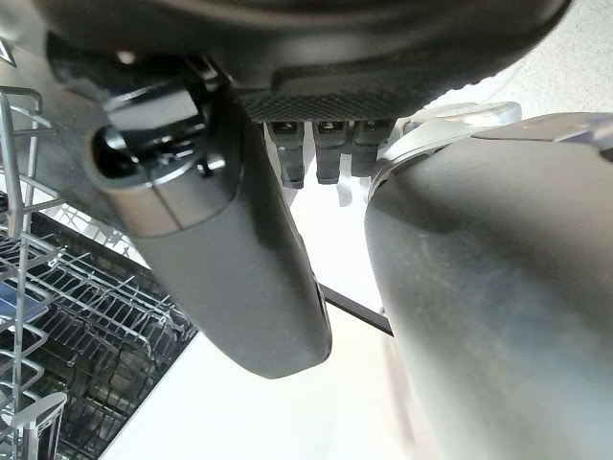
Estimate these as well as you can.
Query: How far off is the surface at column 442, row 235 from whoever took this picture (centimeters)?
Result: 9.8 centimeters
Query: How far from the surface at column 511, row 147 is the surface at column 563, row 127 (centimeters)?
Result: 2.1 centimeters
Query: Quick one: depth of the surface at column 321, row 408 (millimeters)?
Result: 485 millimeters
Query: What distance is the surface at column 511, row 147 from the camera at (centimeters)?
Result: 11.0 centimeters
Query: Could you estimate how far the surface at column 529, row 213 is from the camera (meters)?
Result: 0.084 meters
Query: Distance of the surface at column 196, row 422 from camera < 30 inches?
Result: Yes
